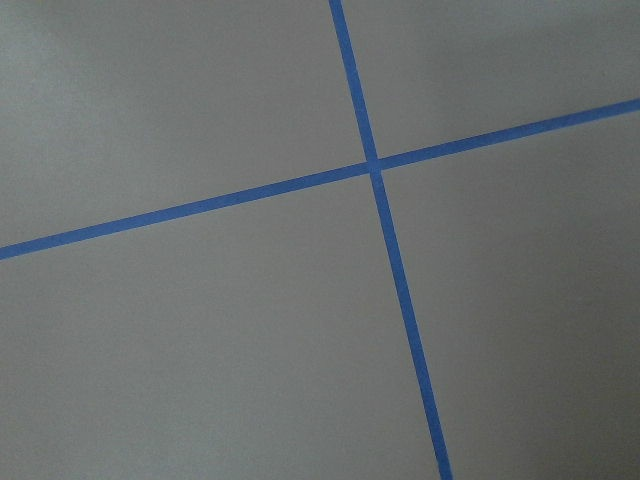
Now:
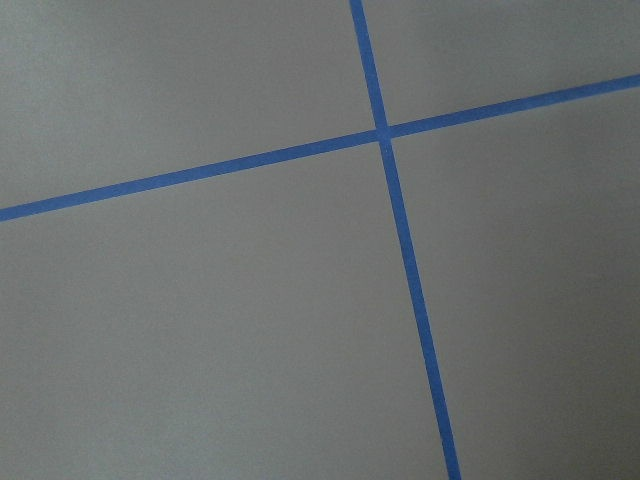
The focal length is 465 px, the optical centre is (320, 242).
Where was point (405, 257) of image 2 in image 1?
[398, 285]
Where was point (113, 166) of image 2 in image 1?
[113, 203]
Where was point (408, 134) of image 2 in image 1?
[398, 166]
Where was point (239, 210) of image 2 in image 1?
[236, 243]
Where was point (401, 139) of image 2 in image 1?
[391, 170]
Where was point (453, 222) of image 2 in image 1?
[444, 250]
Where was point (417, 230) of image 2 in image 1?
[409, 258]
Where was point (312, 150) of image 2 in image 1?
[305, 183]
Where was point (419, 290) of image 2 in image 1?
[413, 317]
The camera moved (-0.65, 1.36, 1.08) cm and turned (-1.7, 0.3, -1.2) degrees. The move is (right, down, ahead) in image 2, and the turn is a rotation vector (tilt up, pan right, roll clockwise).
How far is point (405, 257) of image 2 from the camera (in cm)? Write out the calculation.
Match in image 1: (398, 285)
Lens distortion: small
Corrected for the turn = (398, 285) rotated by (1.7, -0.3, 1.2) degrees = (395, 273)
Shift in y = 273 − 257 = 16 px
Pixels from centre = 273 − 242 = 31 px
Depth = (focal length × move down − pixels from centre × move ahead) ÷ shift = (465 × 1.36 − 31 × 1.08) ÷ 16 = (632.4 − 33.48) ÷ 16 = 598.92 ÷ 16 = 37.4 cm
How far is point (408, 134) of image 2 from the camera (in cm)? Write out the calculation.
Match in image 1: (398, 166)
Lens distortion: small
Corrected for the turn = (398, 166) rotated by (1.7, -0.3, 1.2) degrees = (398, 153)
Shift in y = 153 − 134 = 19 px
Pixels from centre = 153 − 242 = -89 px
Depth = (focal length × move down − pixels from centre × move ahead) ÷ shift = (465 × 1.36 − (-89) × 1.08) ÷ 19 = (632.4 − (-96.12)) ÷ 19 = 728.52 ÷ 19 = 38.3 cm
